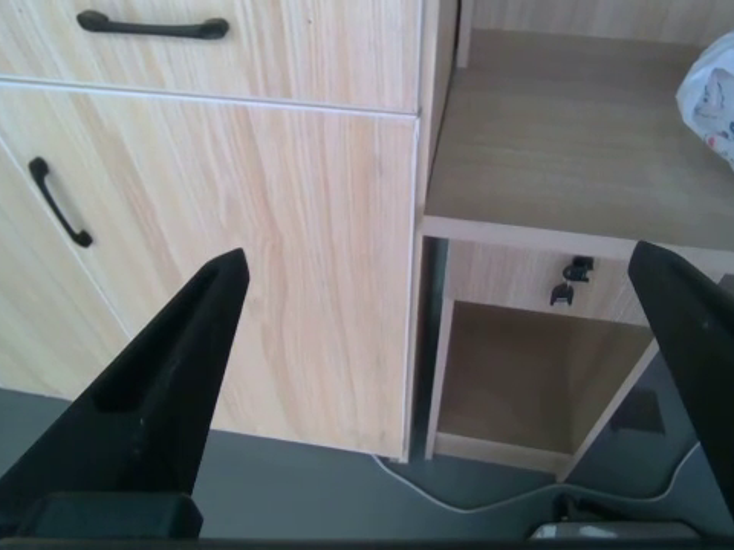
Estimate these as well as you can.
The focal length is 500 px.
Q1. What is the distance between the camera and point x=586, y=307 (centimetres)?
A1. 58.8 centimetres.

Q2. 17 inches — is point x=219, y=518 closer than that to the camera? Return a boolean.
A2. False

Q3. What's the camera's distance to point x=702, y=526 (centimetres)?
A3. 95.2 centimetres.

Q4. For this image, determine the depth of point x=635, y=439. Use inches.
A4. 41.8 inches.

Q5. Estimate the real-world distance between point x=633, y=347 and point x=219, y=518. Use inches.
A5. 33.5 inches.

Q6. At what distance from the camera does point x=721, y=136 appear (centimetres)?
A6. 51.3 centimetres.

